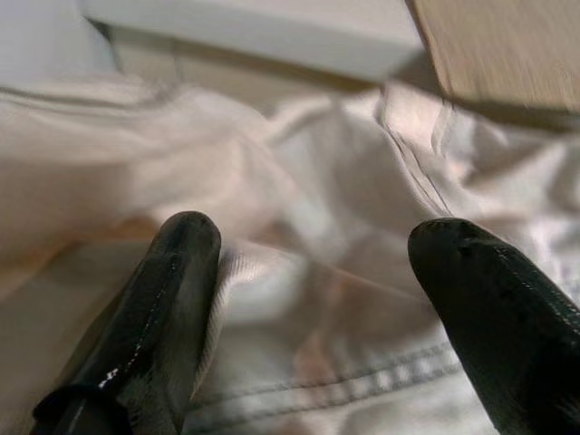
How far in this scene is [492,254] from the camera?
0.072 meters

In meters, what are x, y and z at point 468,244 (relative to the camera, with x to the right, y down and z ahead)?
(0.038, 0.007, 0.078)

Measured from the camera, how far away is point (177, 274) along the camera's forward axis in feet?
0.228

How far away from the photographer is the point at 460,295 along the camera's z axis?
0.079 meters

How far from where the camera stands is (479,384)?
0.073 m

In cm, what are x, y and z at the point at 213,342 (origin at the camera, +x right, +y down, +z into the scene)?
(-1.9, 3.1, 8.9)

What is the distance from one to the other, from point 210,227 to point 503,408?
2.83 inches

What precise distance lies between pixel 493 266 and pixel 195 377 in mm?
65

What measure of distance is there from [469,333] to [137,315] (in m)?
0.065

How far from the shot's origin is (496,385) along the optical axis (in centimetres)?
6.9

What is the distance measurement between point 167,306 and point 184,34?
0.830ft

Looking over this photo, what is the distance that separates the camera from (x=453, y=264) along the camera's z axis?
0.081 m

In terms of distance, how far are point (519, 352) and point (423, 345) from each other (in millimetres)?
35

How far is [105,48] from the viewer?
26.5 cm

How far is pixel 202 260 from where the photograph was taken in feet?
0.266

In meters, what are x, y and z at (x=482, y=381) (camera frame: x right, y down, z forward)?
(0.038, 0.033, 0.072)

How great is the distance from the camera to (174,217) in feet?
0.304
